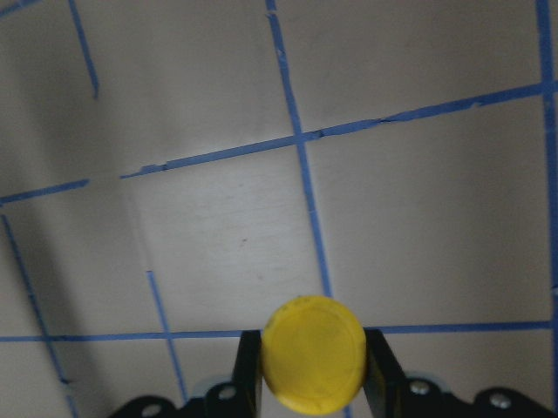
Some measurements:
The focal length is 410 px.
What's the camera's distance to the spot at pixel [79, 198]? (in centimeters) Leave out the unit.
56.4
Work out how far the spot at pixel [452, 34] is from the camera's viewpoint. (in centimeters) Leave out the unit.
37.3
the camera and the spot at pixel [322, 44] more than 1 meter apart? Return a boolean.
false
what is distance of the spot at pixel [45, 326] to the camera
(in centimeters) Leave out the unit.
66.1
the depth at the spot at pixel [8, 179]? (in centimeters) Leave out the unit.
59.6
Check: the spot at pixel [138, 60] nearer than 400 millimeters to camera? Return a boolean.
false
